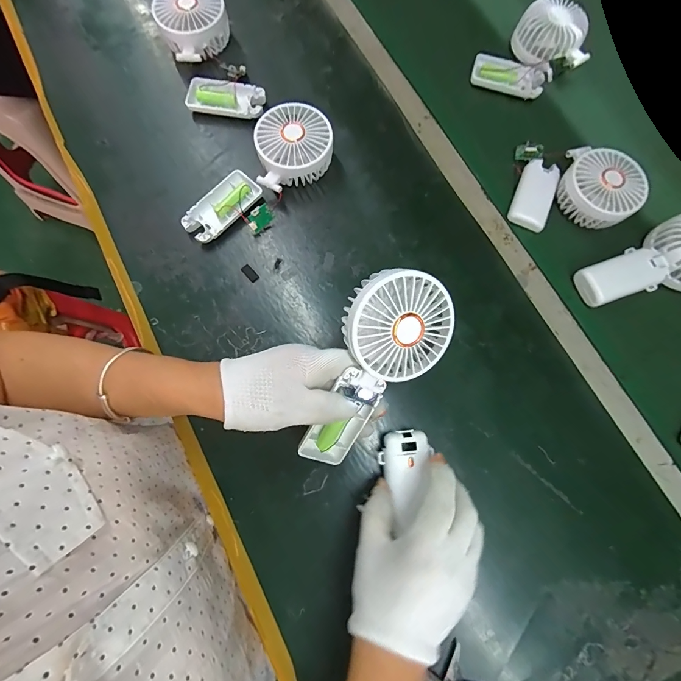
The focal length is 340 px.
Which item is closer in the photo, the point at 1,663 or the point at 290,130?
the point at 1,663

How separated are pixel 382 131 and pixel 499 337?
0.298 metres

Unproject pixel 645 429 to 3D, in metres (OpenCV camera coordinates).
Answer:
(0.321, 0.093, 0.361)

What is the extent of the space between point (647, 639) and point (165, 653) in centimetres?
40.5

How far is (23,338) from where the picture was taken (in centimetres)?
29.9

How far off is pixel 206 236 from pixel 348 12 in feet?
1.334

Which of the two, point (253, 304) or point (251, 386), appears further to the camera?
point (253, 304)

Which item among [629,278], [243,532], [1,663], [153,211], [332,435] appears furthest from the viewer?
[153,211]

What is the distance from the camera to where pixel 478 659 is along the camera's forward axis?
30.8cm

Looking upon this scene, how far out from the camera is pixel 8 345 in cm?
29.0

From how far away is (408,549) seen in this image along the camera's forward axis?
0.834 feet

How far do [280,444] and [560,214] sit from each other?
430 mm

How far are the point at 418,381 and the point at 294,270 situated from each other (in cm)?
18.7

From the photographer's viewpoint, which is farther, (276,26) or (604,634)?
(276,26)

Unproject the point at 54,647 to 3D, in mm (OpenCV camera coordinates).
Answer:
(-131, 141, 158)

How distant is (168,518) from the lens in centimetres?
25.6

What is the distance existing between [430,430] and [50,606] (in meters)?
0.303

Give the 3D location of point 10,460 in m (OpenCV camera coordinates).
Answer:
(-0.183, 0.067, 0.190)

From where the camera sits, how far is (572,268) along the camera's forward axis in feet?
1.325

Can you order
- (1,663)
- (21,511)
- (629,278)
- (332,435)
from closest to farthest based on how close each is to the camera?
(1,663) → (21,511) → (332,435) → (629,278)

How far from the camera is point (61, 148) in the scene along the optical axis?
1.402 ft

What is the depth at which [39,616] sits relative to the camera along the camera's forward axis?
15.7 cm

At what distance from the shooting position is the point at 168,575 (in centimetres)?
21.9
